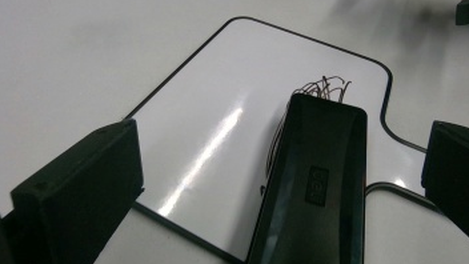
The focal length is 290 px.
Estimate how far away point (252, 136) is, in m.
0.198
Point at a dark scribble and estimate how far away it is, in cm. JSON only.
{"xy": [324, 87], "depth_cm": 23.5}
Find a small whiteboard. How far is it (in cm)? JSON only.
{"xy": [240, 76], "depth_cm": 23.6}
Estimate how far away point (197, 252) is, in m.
0.150
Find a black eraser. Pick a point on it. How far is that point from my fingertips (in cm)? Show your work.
Where the fingertips would meet: at (280, 130), depth ≈ 11.4 cm
Black eraser: at (313, 184), depth ≈ 14.5 cm
Forward = object depth - fingertip depth = 14.5 - 11.4 = 3.1 cm
Right of the fingertips ≈ 1.9 cm
Down from the fingertips ≈ 3.0 cm
Total distance = √(forward² + right² + down²) = √(3.1² + 1.9² + 3.0²) = 4.7 cm
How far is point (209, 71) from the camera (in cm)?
23.8
